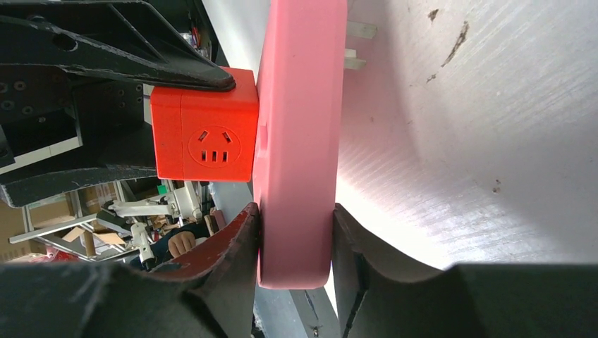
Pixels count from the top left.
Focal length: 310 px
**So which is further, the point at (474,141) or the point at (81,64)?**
point at (81,64)

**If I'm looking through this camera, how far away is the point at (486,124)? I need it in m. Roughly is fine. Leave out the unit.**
0.11

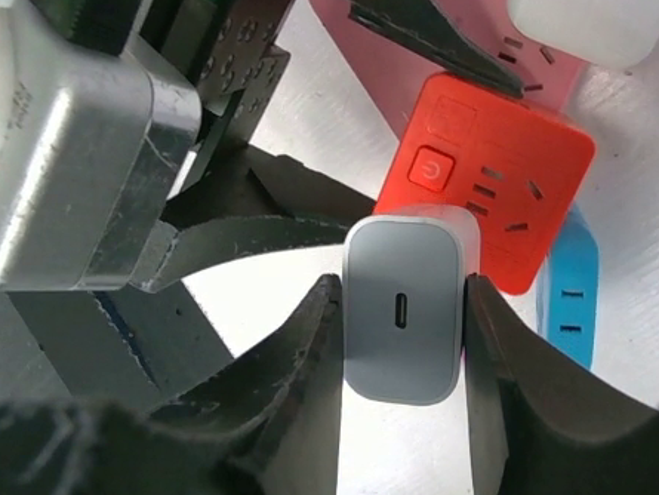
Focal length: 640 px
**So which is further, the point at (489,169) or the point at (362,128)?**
point at (362,128)

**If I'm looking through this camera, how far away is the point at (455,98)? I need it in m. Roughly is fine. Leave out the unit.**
0.20

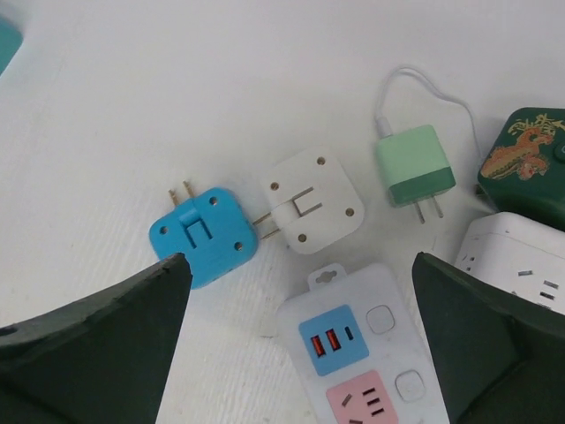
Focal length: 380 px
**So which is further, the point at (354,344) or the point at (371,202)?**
point at (371,202)

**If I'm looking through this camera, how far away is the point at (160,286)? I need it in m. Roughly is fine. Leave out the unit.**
0.12

